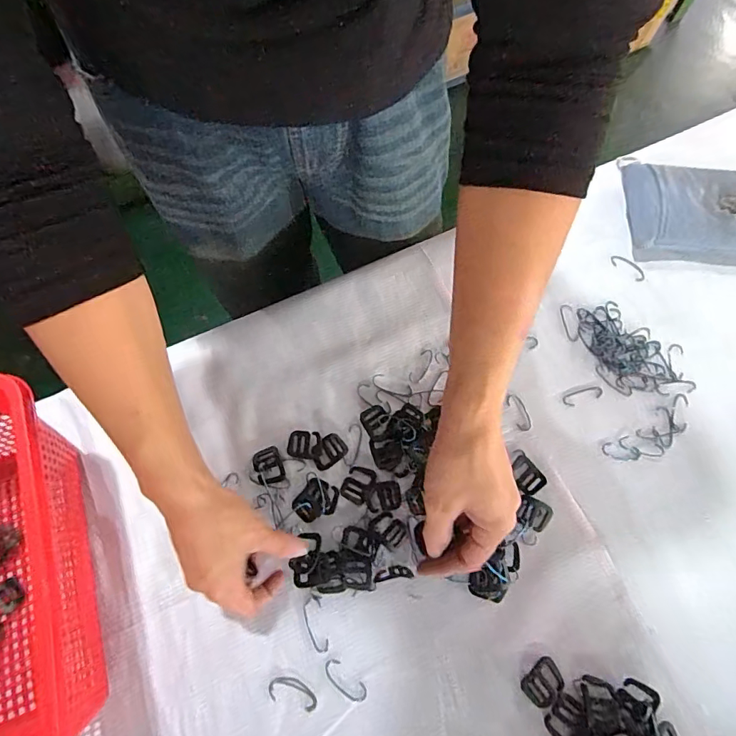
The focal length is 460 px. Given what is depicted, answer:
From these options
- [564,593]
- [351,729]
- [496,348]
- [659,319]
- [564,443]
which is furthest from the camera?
[659,319]

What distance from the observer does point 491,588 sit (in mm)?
380

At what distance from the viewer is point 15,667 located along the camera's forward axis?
1.186 ft

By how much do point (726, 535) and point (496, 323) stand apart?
327 millimetres

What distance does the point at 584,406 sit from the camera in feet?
1.451

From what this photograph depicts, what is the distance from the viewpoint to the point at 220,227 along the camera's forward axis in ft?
1.506

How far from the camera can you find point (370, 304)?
1.573 ft

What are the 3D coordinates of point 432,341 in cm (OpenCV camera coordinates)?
(6.6, -2.7, 46.5)

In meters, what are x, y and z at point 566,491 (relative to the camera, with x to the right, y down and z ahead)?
(0.179, 0.112, 0.413)

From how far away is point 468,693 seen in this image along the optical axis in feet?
1.186

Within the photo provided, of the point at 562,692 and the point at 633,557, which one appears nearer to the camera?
the point at 562,692

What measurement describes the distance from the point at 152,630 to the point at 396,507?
22.5cm

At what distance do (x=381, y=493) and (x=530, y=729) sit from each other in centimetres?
20.8

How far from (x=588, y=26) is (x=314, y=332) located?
0.324m

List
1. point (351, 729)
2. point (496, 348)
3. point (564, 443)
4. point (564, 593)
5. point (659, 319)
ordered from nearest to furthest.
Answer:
point (496, 348)
point (351, 729)
point (564, 593)
point (564, 443)
point (659, 319)

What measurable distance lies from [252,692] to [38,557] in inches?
7.60

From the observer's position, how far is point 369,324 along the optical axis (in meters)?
0.473

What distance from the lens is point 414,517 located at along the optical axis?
0.401m

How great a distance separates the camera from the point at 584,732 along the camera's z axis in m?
0.346

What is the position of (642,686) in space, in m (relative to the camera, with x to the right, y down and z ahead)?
(0.212, 0.245, 0.352)

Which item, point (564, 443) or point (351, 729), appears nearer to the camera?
point (351, 729)

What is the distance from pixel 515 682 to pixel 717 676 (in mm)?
161

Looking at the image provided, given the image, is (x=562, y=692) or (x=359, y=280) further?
(x=359, y=280)
